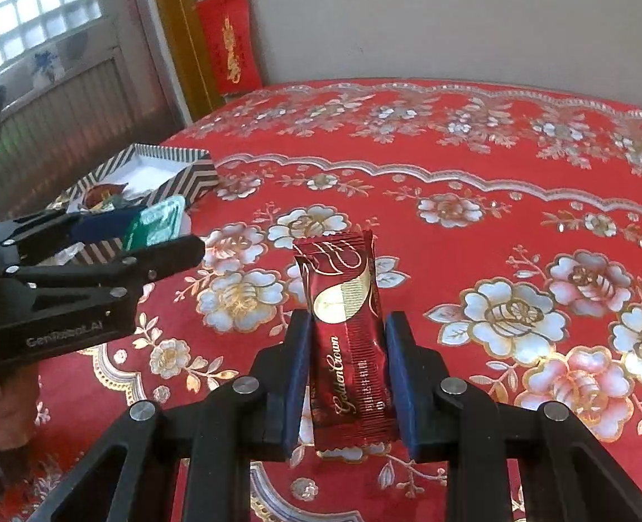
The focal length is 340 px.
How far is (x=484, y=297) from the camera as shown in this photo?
0.17 m

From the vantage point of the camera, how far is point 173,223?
0.599 feet

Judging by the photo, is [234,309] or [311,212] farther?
[311,212]

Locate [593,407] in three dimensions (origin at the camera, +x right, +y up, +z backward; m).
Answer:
(0.121, -0.070, -0.109)

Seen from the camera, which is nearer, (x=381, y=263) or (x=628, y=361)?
(x=628, y=361)

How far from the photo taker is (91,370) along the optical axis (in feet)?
0.63

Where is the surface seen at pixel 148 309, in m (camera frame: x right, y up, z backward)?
(-0.125, -0.036, -0.225)

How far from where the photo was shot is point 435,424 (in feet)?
0.22

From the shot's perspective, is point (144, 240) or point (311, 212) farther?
point (311, 212)

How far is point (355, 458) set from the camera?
0.424ft

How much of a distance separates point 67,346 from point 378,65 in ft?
1.99

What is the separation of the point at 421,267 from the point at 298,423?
14.3cm

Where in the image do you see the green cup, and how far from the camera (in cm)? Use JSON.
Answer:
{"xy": [156, 224], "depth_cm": 18.8}

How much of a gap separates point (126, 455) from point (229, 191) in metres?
0.29

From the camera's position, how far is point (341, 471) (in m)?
0.13

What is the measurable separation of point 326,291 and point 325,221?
0.452 ft

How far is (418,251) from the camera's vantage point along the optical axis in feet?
0.69

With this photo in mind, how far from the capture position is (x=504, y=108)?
354mm
